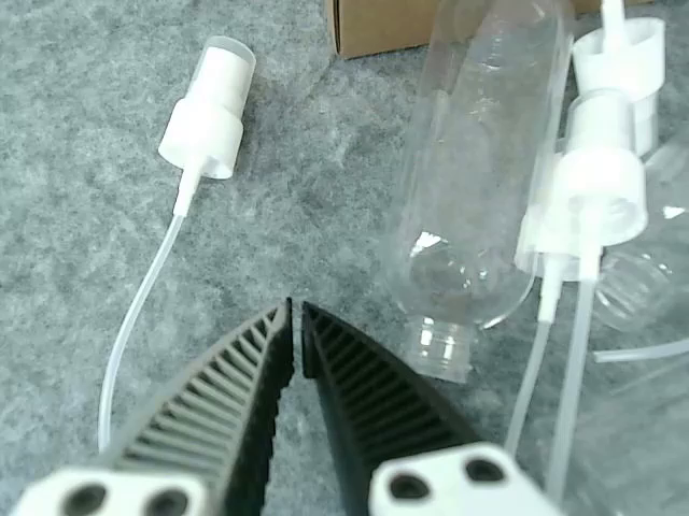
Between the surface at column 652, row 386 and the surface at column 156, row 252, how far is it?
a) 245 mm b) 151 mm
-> b
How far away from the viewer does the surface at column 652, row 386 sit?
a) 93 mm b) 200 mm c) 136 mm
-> c
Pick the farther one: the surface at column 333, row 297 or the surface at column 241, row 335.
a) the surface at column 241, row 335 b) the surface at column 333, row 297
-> b
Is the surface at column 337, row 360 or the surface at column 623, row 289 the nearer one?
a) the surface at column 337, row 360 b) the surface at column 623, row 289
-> a
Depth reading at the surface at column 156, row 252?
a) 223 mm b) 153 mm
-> b
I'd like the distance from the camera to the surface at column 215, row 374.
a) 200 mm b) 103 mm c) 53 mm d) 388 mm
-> b
